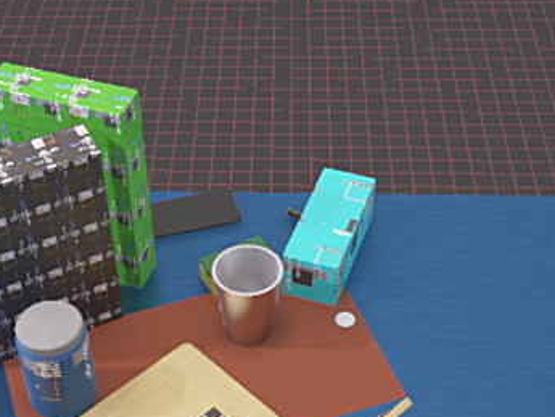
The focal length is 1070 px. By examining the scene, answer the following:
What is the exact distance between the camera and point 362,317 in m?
1.367

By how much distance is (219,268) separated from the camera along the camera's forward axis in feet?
4.256

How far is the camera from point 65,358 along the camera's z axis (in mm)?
1169

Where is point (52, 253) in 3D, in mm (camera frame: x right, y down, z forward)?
(-263, 53, 1236)

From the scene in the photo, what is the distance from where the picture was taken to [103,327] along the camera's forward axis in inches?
53.16

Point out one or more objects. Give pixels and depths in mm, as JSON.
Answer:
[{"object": "box", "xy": [28, 235], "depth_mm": 1202}, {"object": "cup", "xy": [248, 276], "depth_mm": 1333}]

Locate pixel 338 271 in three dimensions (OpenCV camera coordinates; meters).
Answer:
(0.077, 0.080, 1.346)

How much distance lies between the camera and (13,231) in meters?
1.188

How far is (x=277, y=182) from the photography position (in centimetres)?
296.0

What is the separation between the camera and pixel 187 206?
1.511 m

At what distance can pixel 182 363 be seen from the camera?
4.241 ft
